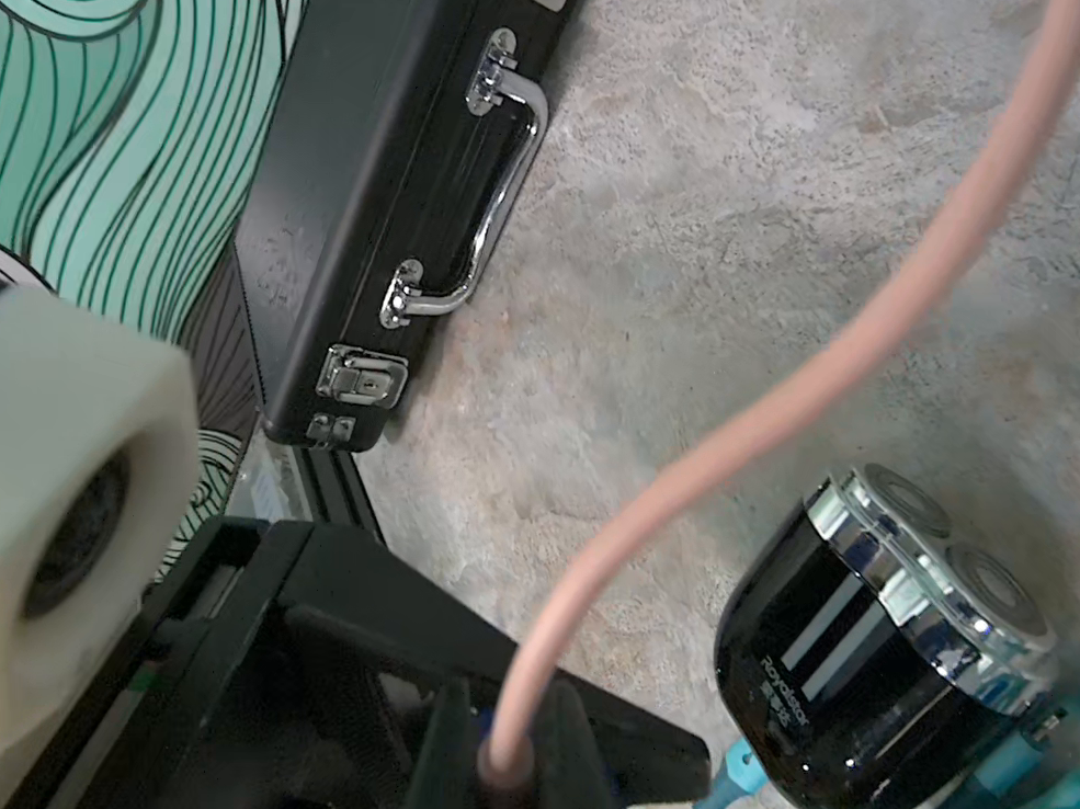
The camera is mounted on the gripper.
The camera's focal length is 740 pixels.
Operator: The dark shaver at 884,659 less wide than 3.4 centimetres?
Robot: No
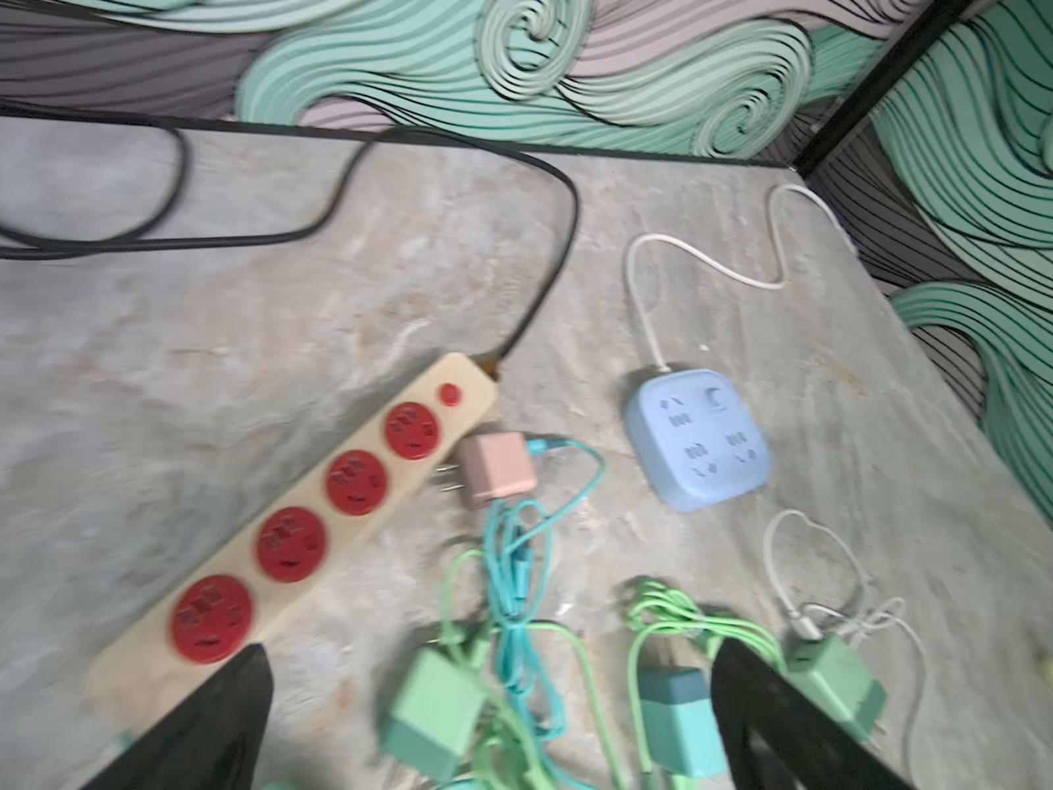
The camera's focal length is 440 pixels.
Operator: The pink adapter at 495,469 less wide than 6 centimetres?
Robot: Yes
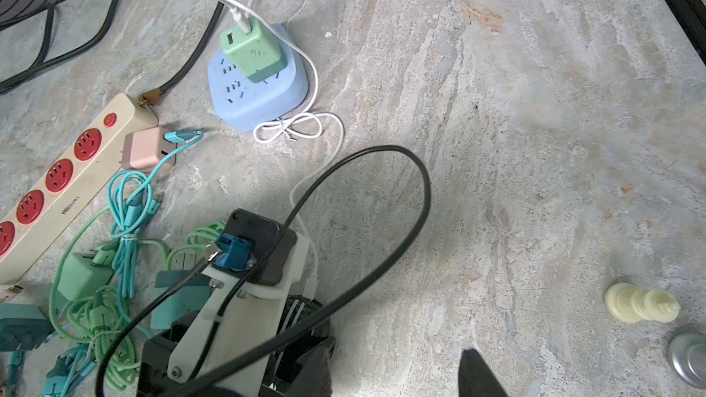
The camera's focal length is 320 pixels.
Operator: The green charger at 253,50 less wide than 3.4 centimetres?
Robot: No
